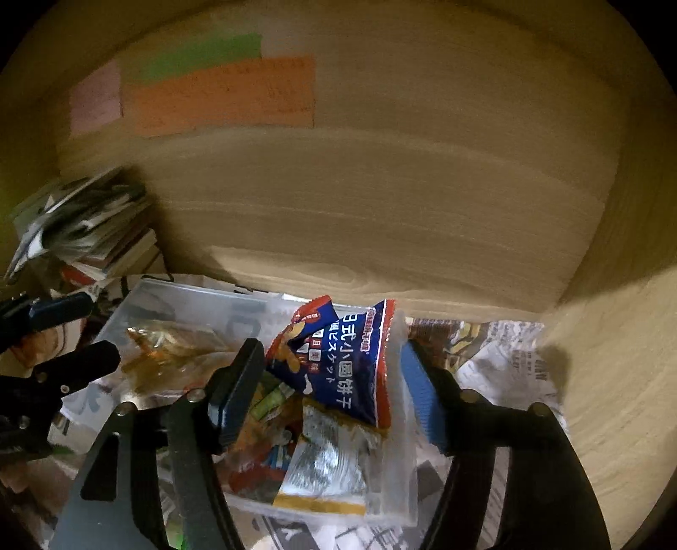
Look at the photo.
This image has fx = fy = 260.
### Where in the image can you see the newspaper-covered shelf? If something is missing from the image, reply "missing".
499,360

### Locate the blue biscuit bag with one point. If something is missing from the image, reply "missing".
351,364

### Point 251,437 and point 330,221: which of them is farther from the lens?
point 330,221

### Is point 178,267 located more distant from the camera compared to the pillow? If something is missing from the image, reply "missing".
missing

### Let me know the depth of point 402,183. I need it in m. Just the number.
0.206

